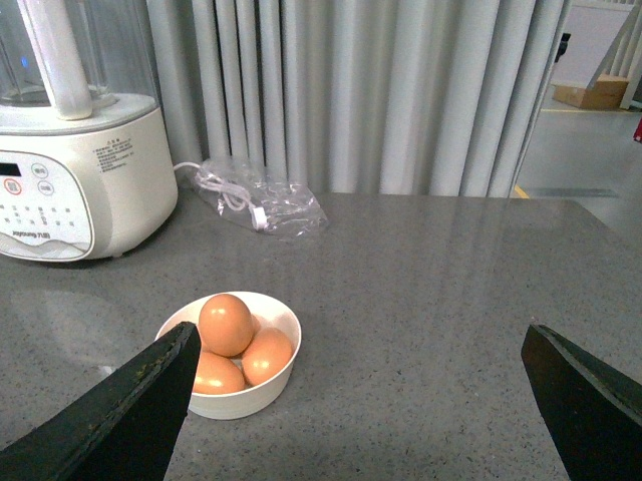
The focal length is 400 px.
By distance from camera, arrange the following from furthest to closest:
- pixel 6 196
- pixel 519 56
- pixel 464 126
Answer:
pixel 464 126 > pixel 519 56 > pixel 6 196

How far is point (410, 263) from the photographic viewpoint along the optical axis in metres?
0.526

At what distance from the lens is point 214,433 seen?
0.309m

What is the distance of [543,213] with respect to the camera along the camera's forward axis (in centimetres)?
66.0

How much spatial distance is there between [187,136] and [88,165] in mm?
293

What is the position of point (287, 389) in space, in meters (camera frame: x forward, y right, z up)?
(0.346, -0.030, -0.125)

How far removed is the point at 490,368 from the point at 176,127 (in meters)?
0.613

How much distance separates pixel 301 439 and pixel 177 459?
0.302 ft

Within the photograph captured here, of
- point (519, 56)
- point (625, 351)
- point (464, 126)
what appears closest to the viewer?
point (625, 351)

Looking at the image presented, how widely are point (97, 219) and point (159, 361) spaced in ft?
1.424

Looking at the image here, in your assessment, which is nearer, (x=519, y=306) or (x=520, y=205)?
(x=519, y=306)

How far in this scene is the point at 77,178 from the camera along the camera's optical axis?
1.381 feet

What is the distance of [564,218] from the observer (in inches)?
25.41

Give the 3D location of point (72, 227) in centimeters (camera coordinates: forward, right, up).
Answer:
(44.4, -27.9, 1.9)

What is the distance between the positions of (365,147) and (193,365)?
66.7 cm

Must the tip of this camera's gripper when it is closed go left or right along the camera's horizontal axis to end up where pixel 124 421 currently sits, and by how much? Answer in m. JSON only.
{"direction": "left", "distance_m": 0.043}

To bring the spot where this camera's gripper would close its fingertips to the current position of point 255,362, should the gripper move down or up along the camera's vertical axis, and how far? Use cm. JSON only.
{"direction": "down", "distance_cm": 7.1}

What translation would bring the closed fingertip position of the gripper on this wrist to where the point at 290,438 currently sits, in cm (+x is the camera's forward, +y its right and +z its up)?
(20.5, -3.2, -12.6)

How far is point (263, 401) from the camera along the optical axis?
1.025ft

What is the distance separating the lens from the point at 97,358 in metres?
0.376

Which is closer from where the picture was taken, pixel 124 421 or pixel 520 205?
pixel 124 421

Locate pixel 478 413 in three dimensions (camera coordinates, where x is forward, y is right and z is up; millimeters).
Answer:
(325, 129, -138)

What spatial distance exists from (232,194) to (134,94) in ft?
0.674

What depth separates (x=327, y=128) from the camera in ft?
2.319

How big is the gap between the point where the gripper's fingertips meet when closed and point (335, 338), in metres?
0.309

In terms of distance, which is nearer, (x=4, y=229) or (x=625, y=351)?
(x=625, y=351)

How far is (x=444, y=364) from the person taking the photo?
37.1cm
